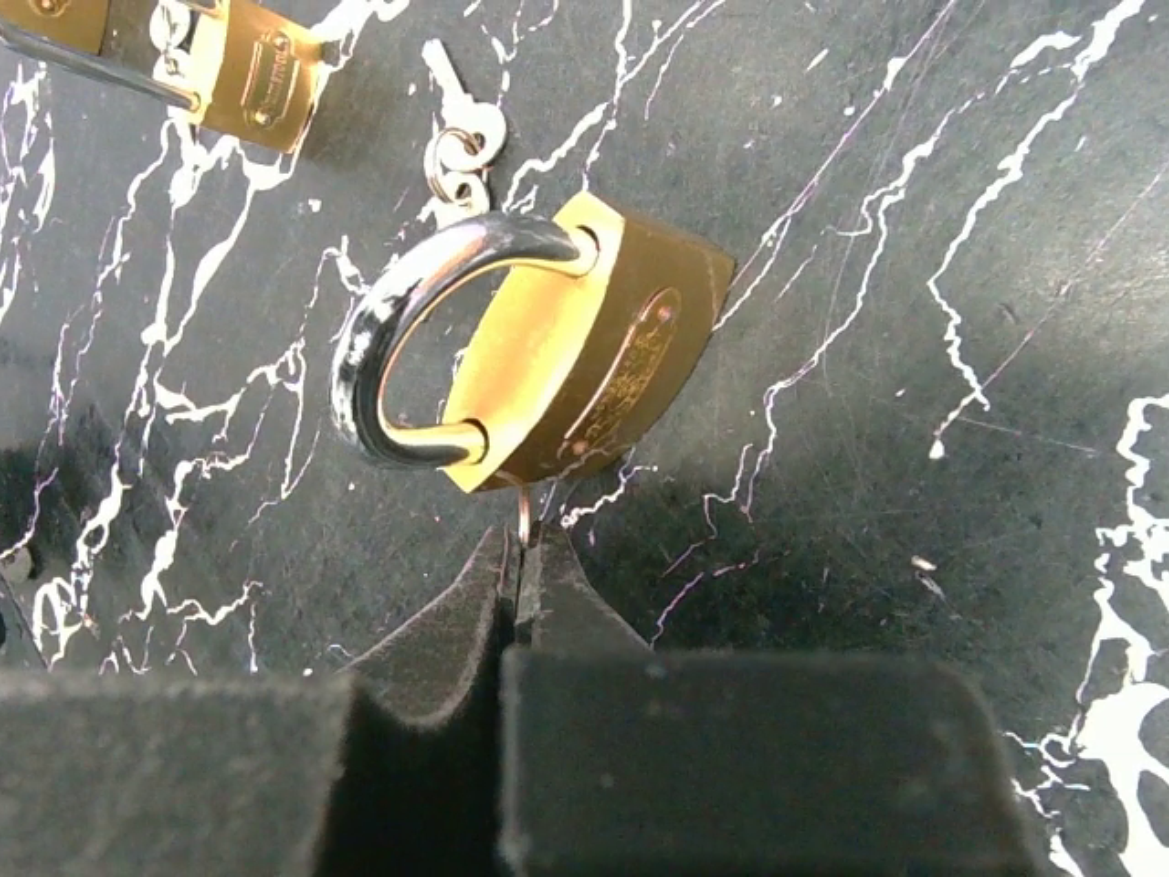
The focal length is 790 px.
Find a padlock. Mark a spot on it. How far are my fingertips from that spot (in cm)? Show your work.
Where the fingertips would meet: pixel (525, 540), depth ≈ 14.9 cm
Padlock: pixel (607, 306), depth ≈ 11.3 cm
Ahead = object depth − fingertip depth = 11.3 − 14.9 = -3.6 cm
Right of the fingertips ≈ 1.3 cm
Down from the fingertips ≈ -3.8 cm
Total distance = √(ahead² + right² + down²) = √((-3.6)² + 1.3² + (-3.8)²) = 5.4 cm
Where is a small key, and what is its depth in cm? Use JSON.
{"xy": [477, 117], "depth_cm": 16.6}
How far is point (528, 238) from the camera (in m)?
0.106
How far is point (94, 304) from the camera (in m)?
0.259
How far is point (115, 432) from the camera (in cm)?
25.4
